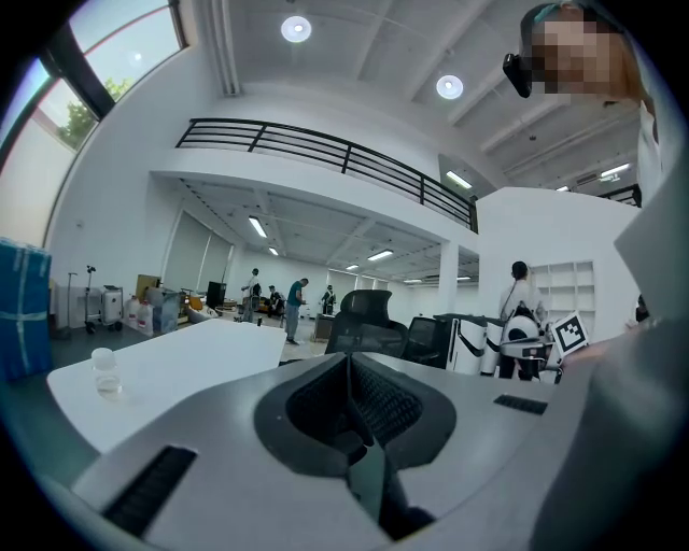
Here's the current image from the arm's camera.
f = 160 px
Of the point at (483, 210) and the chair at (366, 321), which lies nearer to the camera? The chair at (366, 321)
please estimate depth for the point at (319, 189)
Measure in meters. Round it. 1.99 m
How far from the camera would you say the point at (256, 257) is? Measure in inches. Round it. 210 in
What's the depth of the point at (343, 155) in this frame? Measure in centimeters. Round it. 237 cm
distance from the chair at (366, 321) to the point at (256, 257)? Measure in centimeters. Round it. 563 cm
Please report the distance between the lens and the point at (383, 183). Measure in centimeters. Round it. 259 cm
